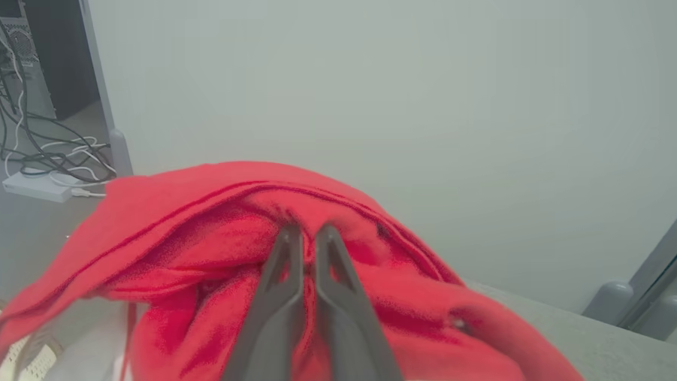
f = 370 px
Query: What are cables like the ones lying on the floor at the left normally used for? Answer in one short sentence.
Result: They normally carry power or data between electronic devices.
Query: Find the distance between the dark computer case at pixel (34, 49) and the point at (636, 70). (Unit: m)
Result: About 1.593 meters.
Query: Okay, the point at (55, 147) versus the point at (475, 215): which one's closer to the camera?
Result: The point at (475, 215).
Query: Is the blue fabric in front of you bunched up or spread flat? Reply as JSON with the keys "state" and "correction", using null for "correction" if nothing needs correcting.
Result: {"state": "bunched up", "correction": "the fabric is red, not blue"}
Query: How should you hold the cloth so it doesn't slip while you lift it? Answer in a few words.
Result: Pinch a thick fold firmly.
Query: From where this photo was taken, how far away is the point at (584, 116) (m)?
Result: About 0.456 meters.
